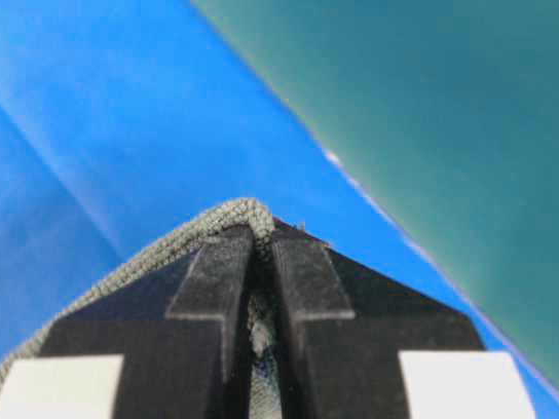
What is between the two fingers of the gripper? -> A piece of greyish-beige textured fabric is between the gripper's fingers.
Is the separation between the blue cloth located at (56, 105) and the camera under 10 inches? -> No
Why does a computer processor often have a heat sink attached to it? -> A heat sink draws heat away from the processor so that it doesn't overheat.
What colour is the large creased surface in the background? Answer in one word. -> Blue
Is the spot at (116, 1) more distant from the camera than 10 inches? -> Yes
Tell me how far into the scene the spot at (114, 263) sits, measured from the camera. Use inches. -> Around 14.8 inches
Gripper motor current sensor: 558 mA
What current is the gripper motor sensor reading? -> The gripper motor current sensor reads 558 mA.
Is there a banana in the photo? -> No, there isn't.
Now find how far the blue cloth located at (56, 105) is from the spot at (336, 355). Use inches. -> Around 14.8 inches
